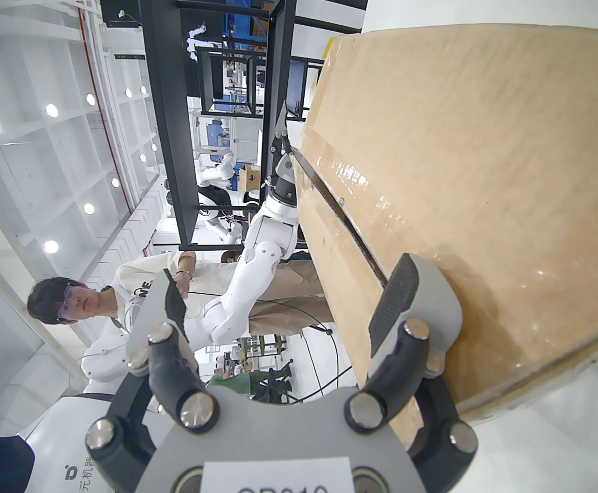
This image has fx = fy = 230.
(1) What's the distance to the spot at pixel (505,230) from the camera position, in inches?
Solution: 2.8
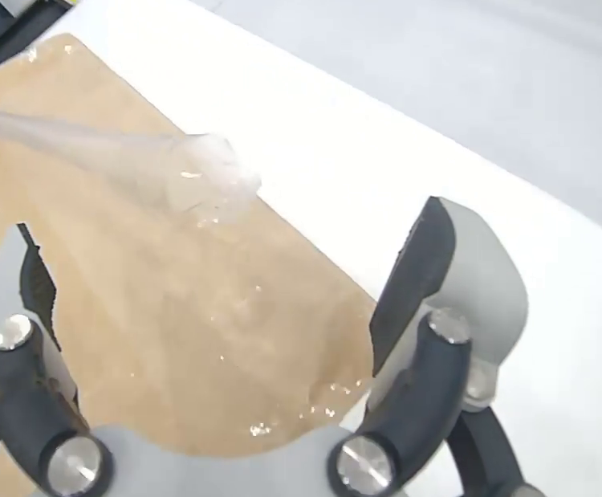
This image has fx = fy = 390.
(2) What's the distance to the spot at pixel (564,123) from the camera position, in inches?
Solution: 38.9
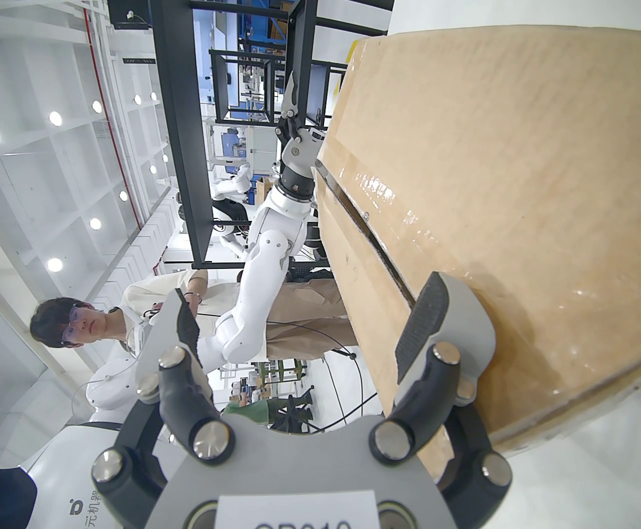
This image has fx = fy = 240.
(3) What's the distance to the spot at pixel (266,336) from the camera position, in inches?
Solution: 34.4
